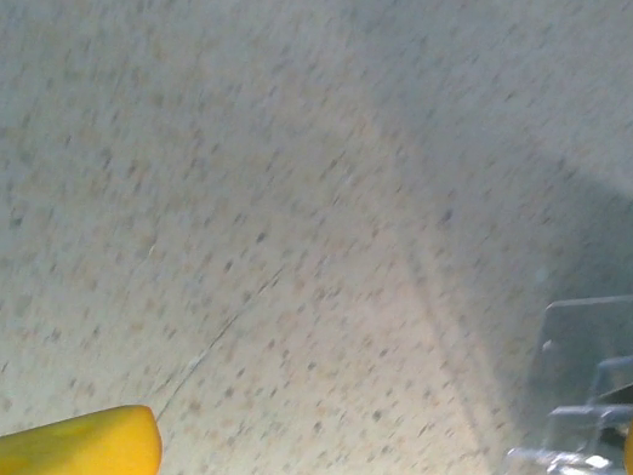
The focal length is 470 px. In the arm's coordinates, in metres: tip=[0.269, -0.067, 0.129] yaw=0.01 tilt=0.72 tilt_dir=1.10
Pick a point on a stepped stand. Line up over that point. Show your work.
Stepped stand: at (572, 371)
Going straight down, the gripper lands at: (286, 380)
Gap right in the picture ~ 0.157 m
Gap up in the picture ~ -0.001 m
Picture right, in the arm's axes = (cos(yaw), sin(yaw)) = (cos(0.01), sin(0.01)) = (1.000, 0.010)
Picture up, in the arm's axes = (-sin(yaw), cos(yaw)) = (-0.010, 1.000)
Move = gap right * picture right + gap up * picture up = 0.157 * (1.000, 0.010) + (-0.001) * (-0.010, 1.000) = (0.157, 0.001) m
Goal = tip + move = (0.269, -0.067) + (0.157, 0.001) = (0.426, -0.066) m
Distance to move = sqrt(0.157**2 + 0.001**2) = 0.157 m
Lined up before moving (within 0.02 m)? 0.157 >= 0.02, so no
